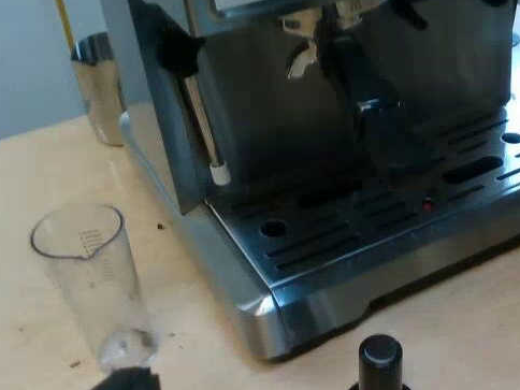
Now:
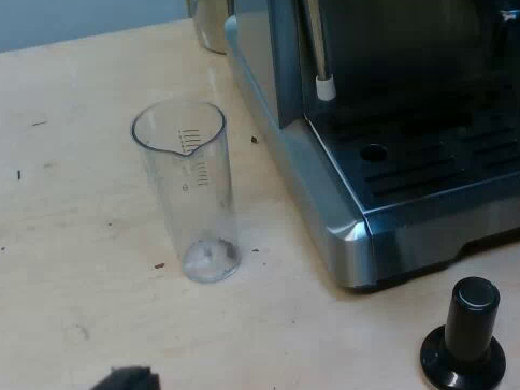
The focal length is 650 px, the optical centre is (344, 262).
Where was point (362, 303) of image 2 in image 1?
[282, 371]
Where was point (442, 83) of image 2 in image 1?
[330, 155]
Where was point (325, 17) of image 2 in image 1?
[210, 110]
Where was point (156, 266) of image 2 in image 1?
[71, 366]
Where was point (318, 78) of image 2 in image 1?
[212, 166]
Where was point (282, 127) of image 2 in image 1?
[183, 213]
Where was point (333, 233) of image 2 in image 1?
[243, 310]
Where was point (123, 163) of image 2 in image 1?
[29, 267]
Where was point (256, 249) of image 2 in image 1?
[171, 334]
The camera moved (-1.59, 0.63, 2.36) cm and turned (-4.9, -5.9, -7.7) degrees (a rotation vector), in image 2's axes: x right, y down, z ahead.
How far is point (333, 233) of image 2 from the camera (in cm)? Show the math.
Same point in image 1: (243, 310)
Lens distortion: small
With the camera's turn undone = (243, 310) rotated by (4.9, 5.9, 7.7) degrees = (309, 245)
Parallax in x = 309 - 333 = -24 px
Pixels from centre = 309 - 344 = -35 px
Depth = (focal length * move right - pixels from centre * move ahead) / parallax = (650 * (-1.59) - (-35) * 2.36) / (-24) = (-1033.5 - (-82.6)) / (-24) = -950.9 / (-24) = 39.6 cm
